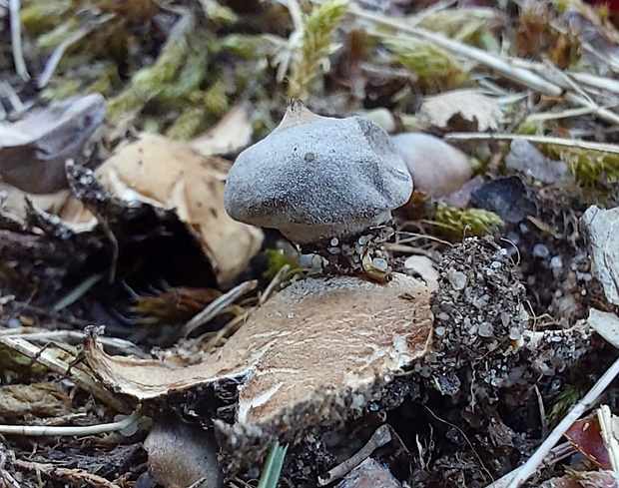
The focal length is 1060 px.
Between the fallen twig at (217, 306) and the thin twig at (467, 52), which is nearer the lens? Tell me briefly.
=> The nearer one is the fallen twig.
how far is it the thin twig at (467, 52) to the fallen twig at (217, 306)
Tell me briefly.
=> Roughly 1.3 inches.
